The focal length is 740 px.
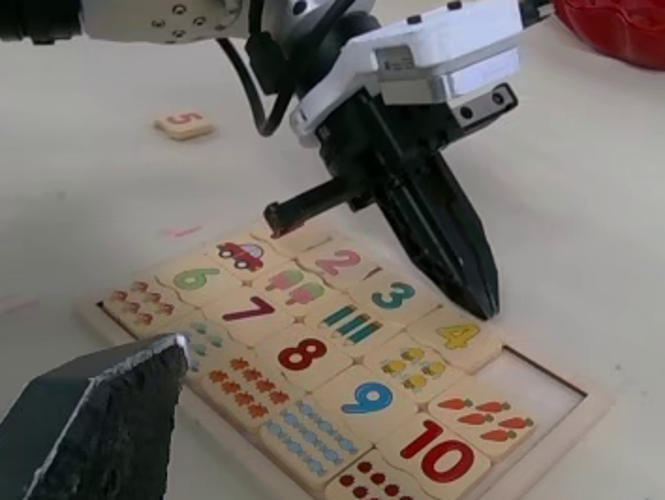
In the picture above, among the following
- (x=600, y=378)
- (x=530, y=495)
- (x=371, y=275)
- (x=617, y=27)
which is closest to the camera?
(x=530, y=495)

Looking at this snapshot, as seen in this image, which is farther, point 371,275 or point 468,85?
point 371,275

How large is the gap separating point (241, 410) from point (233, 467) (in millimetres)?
25

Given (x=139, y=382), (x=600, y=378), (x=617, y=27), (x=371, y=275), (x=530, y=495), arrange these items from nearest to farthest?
1. (x=139, y=382)
2. (x=530, y=495)
3. (x=600, y=378)
4. (x=371, y=275)
5. (x=617, y=27)

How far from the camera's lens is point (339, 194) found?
31.5 centimetres

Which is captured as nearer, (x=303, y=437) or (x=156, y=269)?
(x=303, y=437)

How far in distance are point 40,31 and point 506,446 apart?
24.5 centimetres

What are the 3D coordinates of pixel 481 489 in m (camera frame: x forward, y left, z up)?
(0.247, -0.052, -0.084)

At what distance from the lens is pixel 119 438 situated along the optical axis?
0.260ft

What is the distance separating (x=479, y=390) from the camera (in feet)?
0.938

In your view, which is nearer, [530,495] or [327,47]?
[530,495]

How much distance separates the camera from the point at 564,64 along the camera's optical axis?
578 mm

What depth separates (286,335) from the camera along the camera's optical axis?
12.29 inches

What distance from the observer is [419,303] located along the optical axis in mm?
330

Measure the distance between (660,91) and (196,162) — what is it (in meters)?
0.342

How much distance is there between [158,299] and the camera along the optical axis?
334 millimetres

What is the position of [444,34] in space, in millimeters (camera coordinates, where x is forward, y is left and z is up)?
(253, -38, 73)

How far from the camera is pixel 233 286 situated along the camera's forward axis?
0.341 meters

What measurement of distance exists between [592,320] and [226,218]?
19.5 cm

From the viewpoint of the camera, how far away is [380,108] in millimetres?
294

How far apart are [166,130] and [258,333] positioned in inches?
8.36

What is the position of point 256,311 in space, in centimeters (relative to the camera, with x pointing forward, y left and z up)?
(32.5, 3.3, -2.8)
